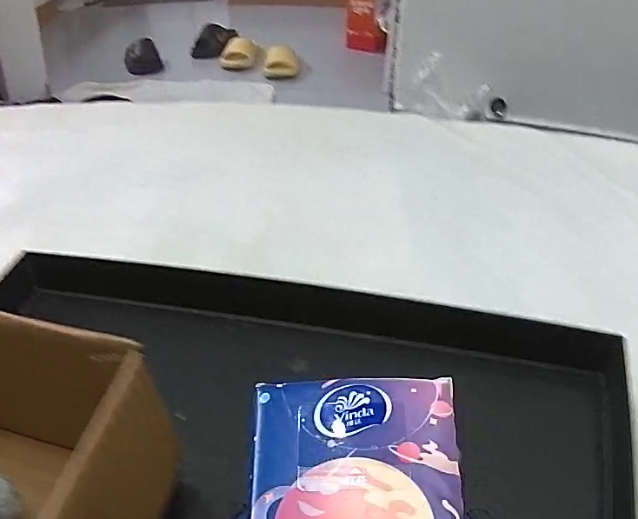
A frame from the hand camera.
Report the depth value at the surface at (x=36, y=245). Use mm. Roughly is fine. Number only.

498

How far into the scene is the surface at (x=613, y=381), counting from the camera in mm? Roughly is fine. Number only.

337

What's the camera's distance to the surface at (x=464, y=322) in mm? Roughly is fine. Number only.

364

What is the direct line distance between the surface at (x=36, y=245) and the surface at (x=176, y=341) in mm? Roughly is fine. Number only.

192

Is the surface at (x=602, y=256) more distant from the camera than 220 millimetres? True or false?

true

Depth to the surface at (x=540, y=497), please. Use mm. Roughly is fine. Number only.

295

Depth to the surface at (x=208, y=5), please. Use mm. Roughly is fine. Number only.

2572

